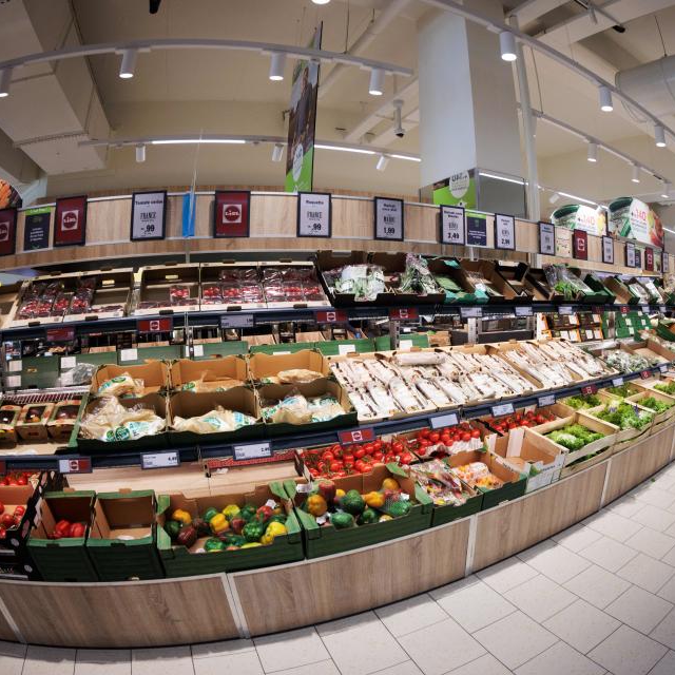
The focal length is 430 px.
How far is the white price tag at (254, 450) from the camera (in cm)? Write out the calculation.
Endpoints: (233, 453), (271, 449)
True span ≈ 18.9 cm
Apparent span = sqrt((271 - 233)^2 + (453 - 449)^2) = 38 px
Depth = focal length * true span / apparent span = 430 * 18.9 / 38 = 213.9 cm
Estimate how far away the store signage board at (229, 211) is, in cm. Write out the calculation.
Endpoints: (231, 190), (231, 238)
True span ≈ 28.6 cm
Apparent span = 238 - 190 = 48 px
Depth = focal length * true span / apparent span = 430 * 28.6 / 48 = 256.2 cm
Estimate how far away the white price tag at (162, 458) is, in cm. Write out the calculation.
Endpoints: (141, 461), (179, 458)
True span ≈ 17.6 cm
Apparent span = sqrt((179 - 141)^2 + (461 - 458)^2) = 38 px
Depth = focal length * true span / apparent span = 430 * 17.6 / 38 = 199.2 cm
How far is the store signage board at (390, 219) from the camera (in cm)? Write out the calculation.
Endpoints: (388, 197), (388, 241)
True span ≈ 30.4 cm
Apparent span = 241 - 197 = 44 px
Depth = focal length * true span / apparent span = 430 * 30.4 / 44 = 297.1 cm
